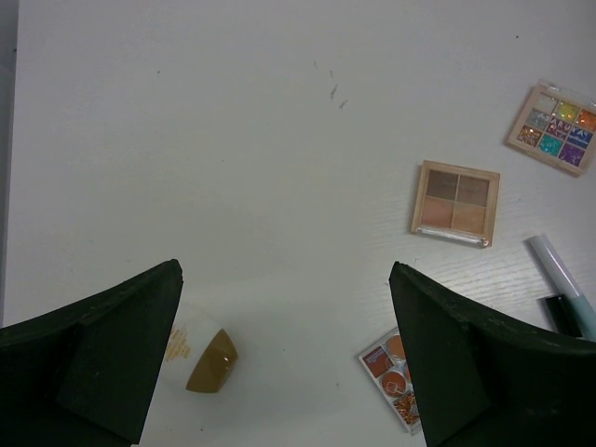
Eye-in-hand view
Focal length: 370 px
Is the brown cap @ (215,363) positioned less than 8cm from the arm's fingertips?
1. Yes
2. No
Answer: 2. No
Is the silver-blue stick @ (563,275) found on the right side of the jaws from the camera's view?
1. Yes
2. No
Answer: 1. Yes
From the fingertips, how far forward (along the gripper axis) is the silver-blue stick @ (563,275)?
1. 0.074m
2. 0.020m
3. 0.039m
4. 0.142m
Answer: 1. 0.074m
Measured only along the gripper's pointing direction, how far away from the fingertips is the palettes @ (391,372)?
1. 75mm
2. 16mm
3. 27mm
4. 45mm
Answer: 2. 16mm
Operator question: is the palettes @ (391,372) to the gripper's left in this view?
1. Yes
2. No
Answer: 2. No
